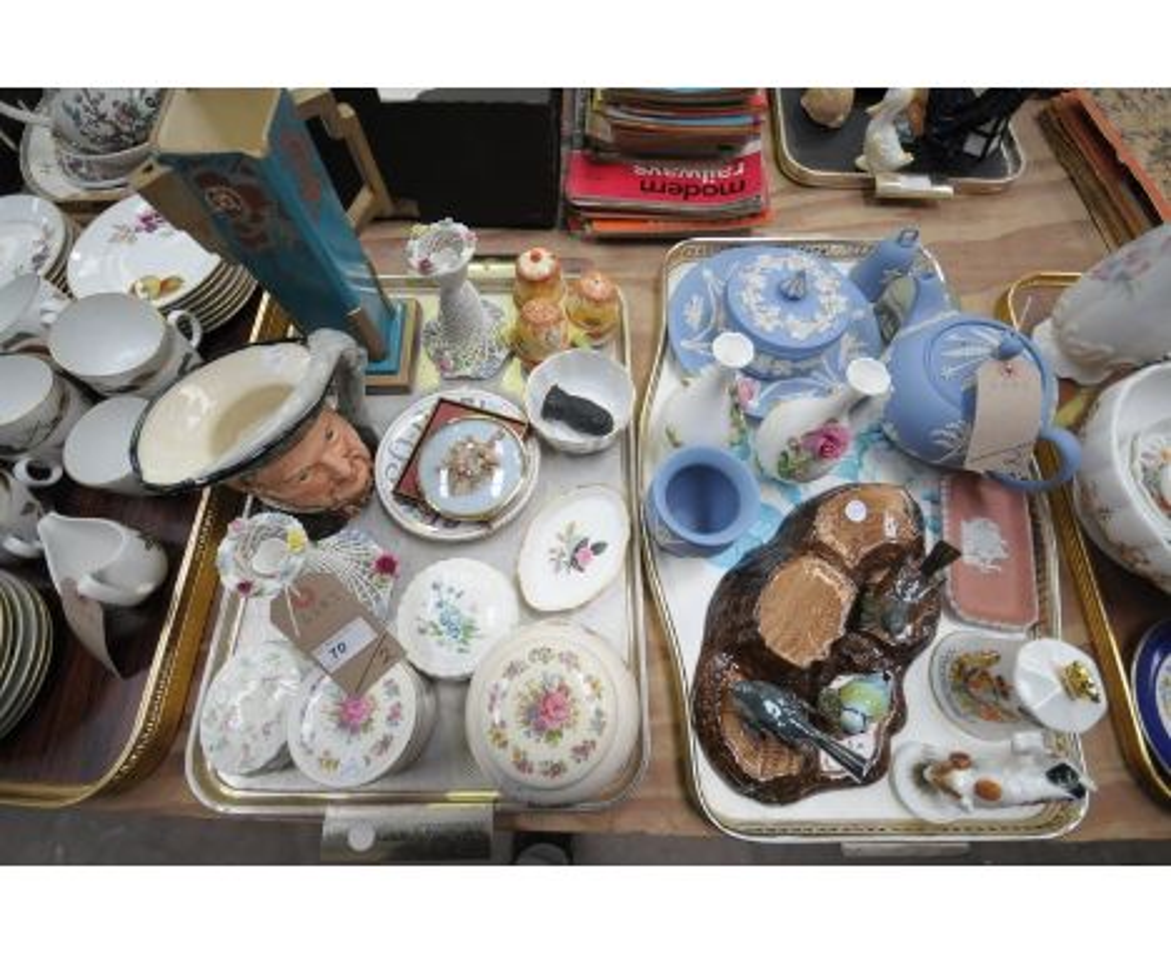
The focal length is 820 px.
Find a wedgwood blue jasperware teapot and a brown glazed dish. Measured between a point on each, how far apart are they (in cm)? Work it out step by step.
Wedgwood blue jasperware teapot: pixel (952, 384), depth ~ 64.7 cm
Brown glazed dish: pixel (811, 634), depth ~ 60.3 cm
Offset across the image ~ 22.6 cm
Depth offset = 64.7 - 60.3 = 4.4 cm
Straight-line distance = sqrt(offset across the image**2 + depth offset**2) = sqrt(22.6**2 + 4.4**2) = 23.0 cm
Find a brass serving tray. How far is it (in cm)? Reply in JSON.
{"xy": [694, 754], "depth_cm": 63.2}
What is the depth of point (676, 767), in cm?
64.7
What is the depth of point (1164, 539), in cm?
61.7
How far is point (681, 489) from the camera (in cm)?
68.5
